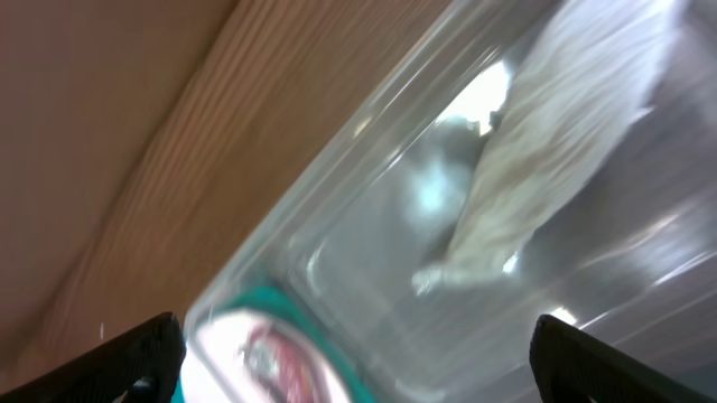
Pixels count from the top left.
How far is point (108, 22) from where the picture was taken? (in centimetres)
22.9 centimetres
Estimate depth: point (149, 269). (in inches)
15.2 inches
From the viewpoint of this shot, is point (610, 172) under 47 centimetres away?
yes
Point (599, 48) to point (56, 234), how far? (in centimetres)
47.6 centimetres
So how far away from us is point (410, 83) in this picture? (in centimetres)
24.1 centimetres
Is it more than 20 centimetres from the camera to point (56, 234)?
yes
